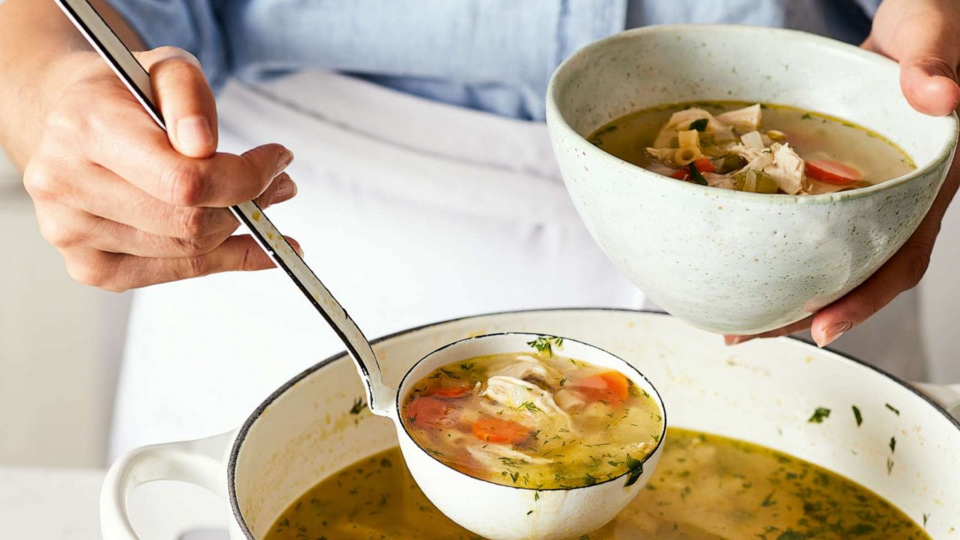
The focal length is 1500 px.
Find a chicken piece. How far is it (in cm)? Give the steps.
Position in the image: (501, 455)
Edge pixels: (467, 450), (552, 461)
Span in pixels = sqrt((552 - 467)^2 + (461 - 450)^2) = 86 px
Physical span ≈ 2.9 cm
Distance = focal length * physical span / span in pixels = 1500 * 2.9 / 86 = 50.6 cm
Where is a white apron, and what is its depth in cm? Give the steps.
Position in the image: (381, 251)
Edge pixels: (139, 291), (911, 291)
Span in pixels = 911 - 139 = 772 px
Physical span ≈ 39.2 cm
Distance = focal length * physical span / span in pixels = 1500 * 39.2 / 772 = 76.2 cm
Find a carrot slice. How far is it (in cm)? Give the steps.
Position in the image: (605, 386)
Edge pixels: (575, 386), (629, 385)
Span in pixels = sqrt((629 - 575)^2 + (386 - 385)^2) = 54 px
Physical span ≈ 1.9 cm
Distance = focal length * physical span / span in pixels = 1500 * 1.9 / 54 = 52.8 cm
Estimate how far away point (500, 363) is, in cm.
55.1
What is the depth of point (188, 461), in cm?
54.3
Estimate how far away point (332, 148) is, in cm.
74.5
